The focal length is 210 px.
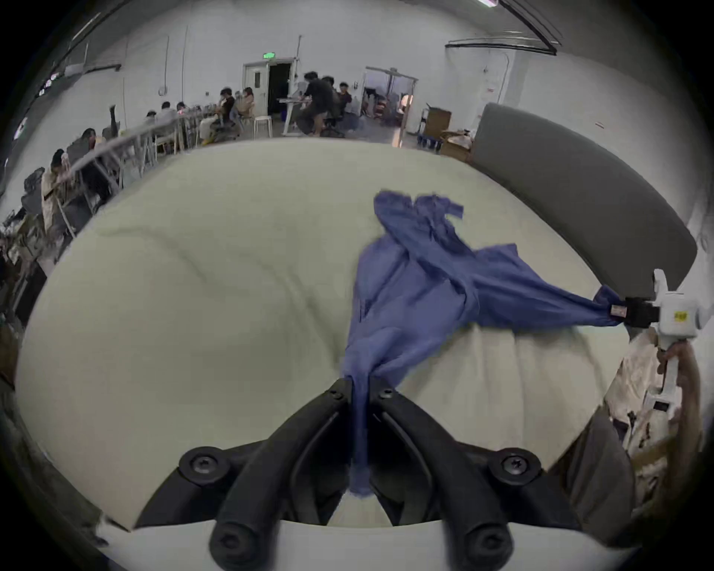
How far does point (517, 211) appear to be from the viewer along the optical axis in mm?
689

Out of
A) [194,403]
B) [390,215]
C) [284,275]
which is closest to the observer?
[194,403]

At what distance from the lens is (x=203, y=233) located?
314 millimetres

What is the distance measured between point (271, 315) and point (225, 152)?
0.96 metres

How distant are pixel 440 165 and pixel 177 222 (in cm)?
108.9

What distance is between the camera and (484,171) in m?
1.08

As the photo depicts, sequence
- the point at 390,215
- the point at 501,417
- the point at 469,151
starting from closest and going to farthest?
the point at 501,417
the point at 390,215
the point at 469,151

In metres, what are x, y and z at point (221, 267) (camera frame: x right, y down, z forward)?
(-0.197, -0.028, 0.267)

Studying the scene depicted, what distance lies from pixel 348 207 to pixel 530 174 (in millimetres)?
1068

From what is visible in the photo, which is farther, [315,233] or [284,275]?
[315,233]

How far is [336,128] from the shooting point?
12.319ft

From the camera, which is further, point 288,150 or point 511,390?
point 288,150

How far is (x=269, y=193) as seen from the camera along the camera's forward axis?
439mm

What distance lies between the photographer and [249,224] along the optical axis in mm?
345

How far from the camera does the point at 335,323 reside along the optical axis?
23.7 cm

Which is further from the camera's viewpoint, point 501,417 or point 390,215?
point 390,215

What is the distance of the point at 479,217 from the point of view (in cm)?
52.7

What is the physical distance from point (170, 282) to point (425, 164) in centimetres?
102.5

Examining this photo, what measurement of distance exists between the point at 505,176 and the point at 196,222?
1.42 m

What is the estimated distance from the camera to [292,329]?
0.22 meters

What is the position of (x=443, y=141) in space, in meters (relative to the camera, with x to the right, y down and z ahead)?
(1.915, -3.211, 3.743)

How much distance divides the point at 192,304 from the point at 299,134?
13.567ft

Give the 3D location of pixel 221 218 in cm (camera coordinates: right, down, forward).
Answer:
(-26.9, -13.3, 35.0)
